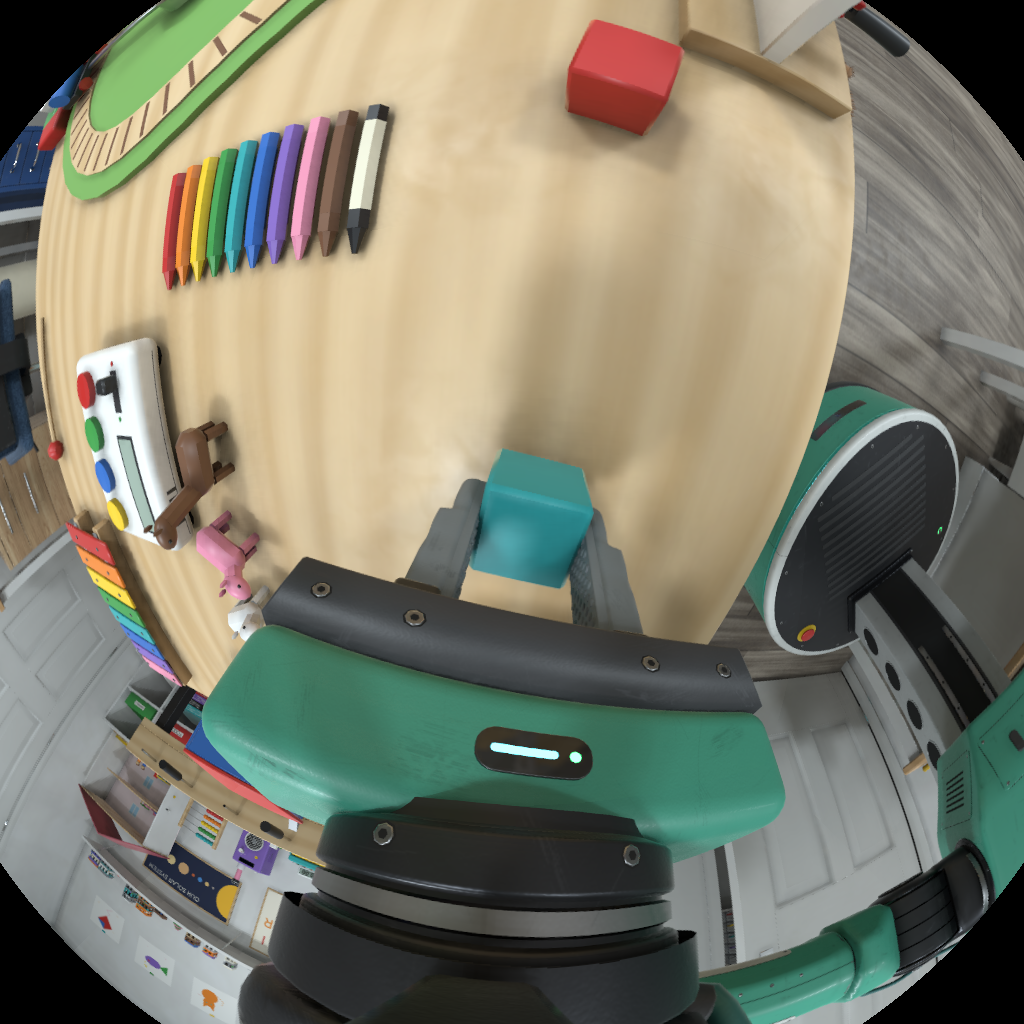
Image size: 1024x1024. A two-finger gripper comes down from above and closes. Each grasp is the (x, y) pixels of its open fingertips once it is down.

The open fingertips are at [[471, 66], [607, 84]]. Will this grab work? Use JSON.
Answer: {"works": false, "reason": "finger_hits_object"}

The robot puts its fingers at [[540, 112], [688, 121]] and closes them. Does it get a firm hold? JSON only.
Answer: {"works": true}

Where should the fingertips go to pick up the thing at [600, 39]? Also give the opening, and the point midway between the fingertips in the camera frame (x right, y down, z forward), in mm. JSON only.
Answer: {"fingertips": [[550, 72], [682, 115]], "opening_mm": 63, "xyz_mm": [48, -190, 84]}

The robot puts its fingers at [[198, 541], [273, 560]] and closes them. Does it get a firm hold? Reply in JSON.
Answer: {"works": true}

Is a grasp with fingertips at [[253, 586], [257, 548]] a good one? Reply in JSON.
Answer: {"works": true}

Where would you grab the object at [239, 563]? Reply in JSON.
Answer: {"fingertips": [[192, 521], [279, 588]]}

